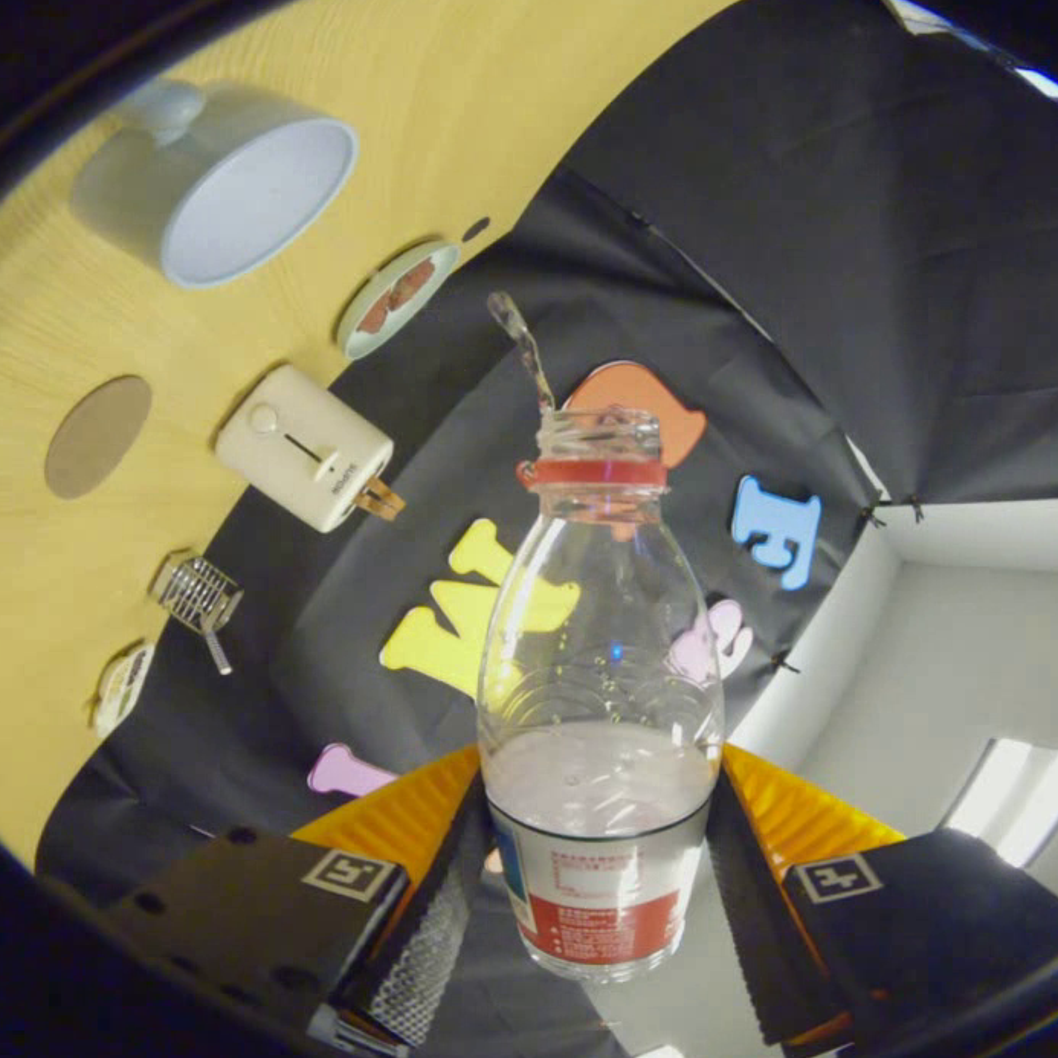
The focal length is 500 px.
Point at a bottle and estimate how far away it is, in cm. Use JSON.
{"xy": [596, 677], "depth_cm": 9.7}
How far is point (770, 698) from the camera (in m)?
1.516
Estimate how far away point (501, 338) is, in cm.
80.6
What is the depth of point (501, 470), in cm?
86.8
